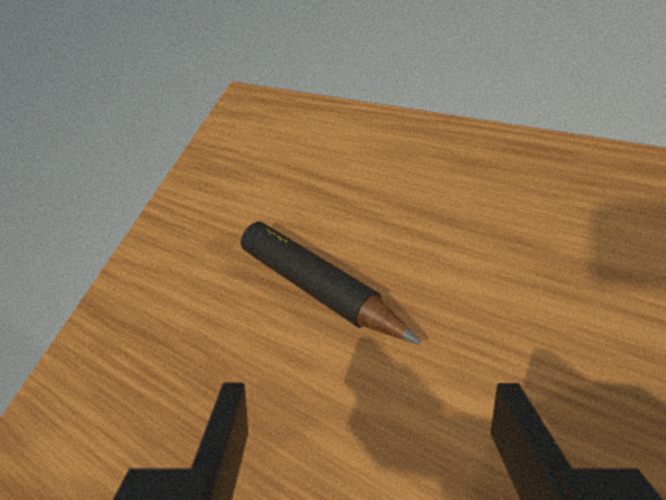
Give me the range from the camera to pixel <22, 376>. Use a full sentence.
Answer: The depth of pixel <22, 376> is 59.5in.
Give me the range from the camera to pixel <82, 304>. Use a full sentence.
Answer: The depth of pixel <82, 304> is 10.1in.
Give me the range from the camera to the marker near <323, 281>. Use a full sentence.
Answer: The depth of the marker near <323, 281> is 7.6in.
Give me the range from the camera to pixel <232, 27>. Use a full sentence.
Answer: The depth of pixel <232, 27> is 80.5in.
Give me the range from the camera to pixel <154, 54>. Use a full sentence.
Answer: The depth of pixel <154, 54> is 84.9in.
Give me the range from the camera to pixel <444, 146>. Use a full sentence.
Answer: The depth of pixel <444, 146> is 8.9in.
